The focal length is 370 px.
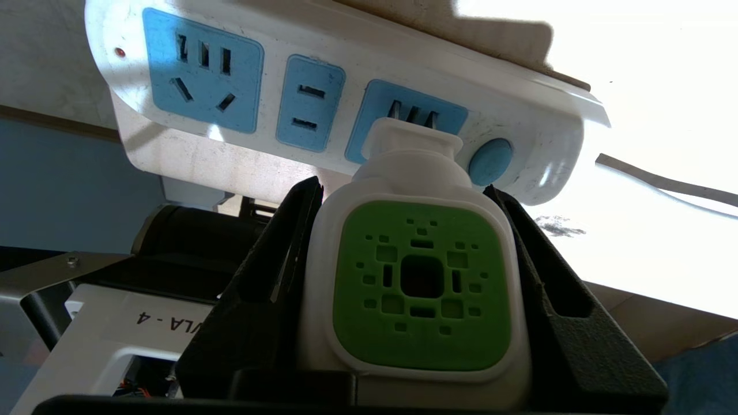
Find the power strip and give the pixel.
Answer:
[243,80]

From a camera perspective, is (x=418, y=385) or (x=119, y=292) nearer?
(x=418, y=385)

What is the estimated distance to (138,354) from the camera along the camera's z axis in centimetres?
32.7

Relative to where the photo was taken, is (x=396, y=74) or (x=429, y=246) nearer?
(x=429, y=246)

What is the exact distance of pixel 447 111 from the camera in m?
0.135

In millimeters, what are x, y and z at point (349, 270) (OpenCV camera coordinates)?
(-5, 13, 79)

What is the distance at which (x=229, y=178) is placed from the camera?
0.200m

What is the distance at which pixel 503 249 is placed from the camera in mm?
84

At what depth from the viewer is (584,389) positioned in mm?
64

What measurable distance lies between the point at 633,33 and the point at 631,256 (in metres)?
0.126

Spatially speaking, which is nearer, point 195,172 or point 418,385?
point 418,385

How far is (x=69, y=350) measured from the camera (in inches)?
12.25

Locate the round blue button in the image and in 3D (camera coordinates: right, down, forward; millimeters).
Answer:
(490, 162), at (46, -18, 144)

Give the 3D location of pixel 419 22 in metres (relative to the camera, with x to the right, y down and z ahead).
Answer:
(0.018, -0.070, 0.138)

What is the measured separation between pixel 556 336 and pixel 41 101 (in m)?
1.543

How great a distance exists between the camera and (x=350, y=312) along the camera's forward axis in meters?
0.074

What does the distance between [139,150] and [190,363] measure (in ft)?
0.526

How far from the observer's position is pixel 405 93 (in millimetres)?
131
